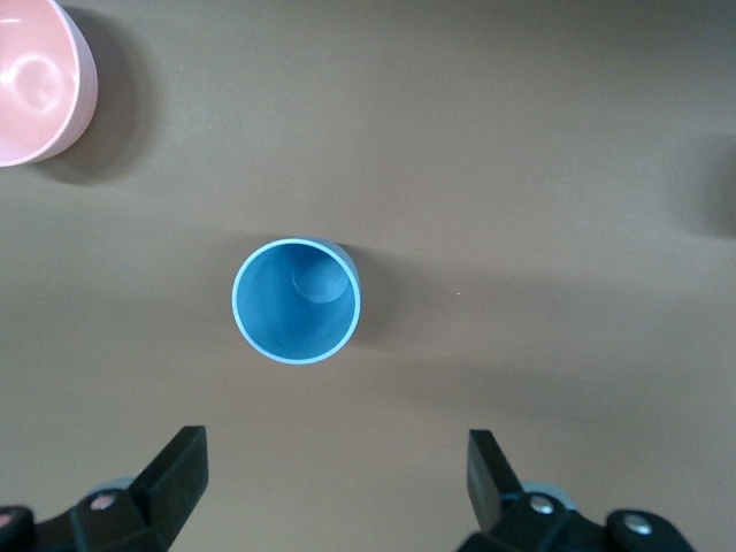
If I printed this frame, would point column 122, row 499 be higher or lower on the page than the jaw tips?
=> lower
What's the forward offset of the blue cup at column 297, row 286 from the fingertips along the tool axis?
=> 0.219 meters
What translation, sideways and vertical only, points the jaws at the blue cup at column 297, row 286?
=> left by 0.049 meters, up by 0.027 meters
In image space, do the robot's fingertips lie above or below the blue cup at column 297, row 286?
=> below
